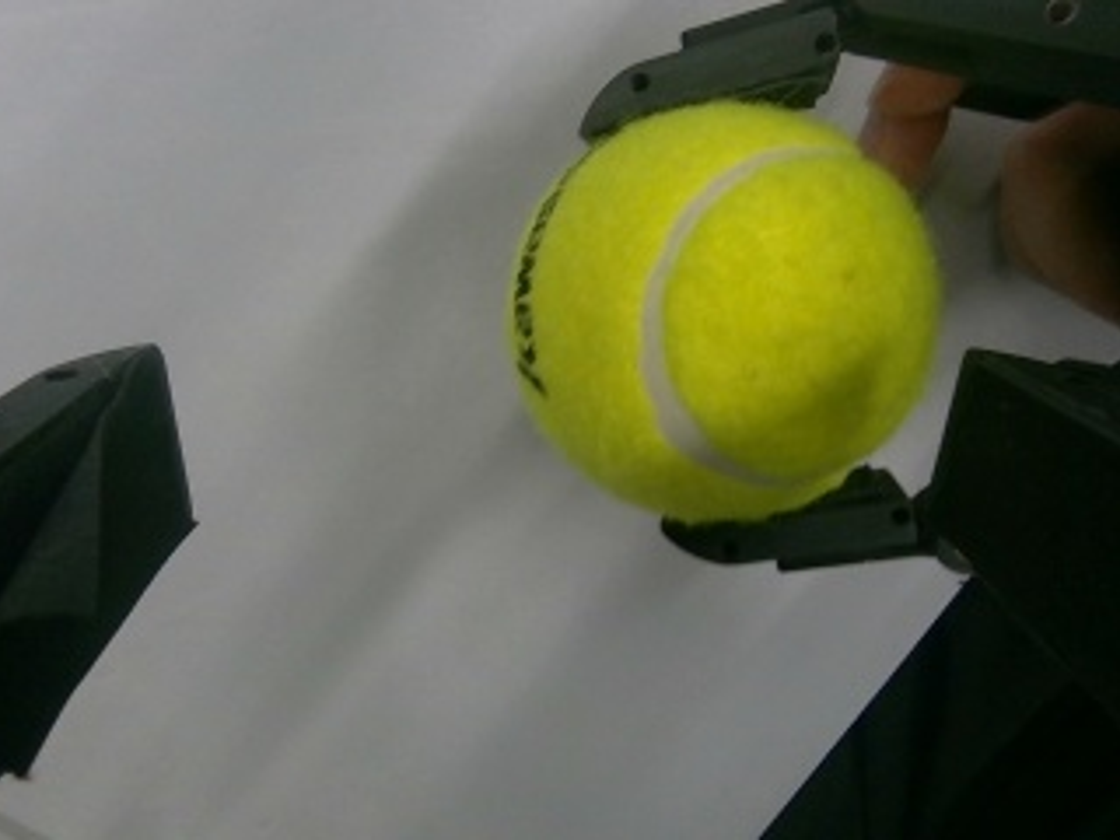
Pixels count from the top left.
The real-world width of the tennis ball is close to 5 cm.
